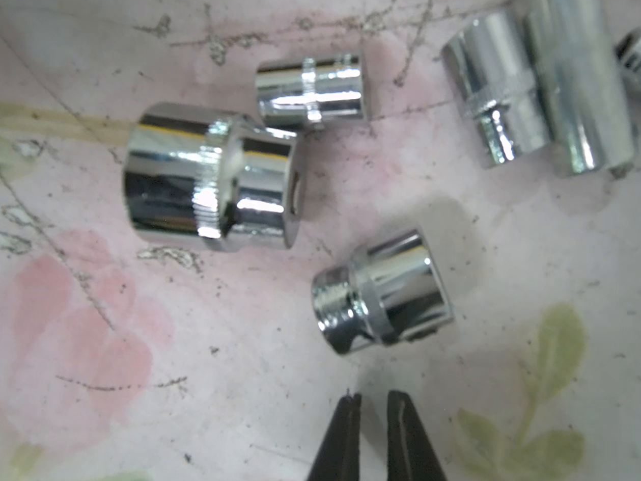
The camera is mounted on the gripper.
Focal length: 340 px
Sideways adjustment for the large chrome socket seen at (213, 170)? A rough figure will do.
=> 3 centimeters to the left.
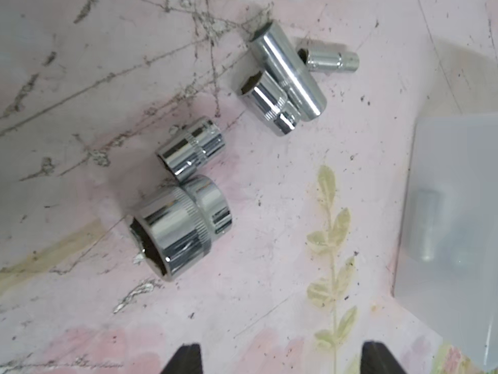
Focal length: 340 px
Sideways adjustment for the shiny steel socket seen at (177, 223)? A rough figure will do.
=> 4 centimeters to the left.
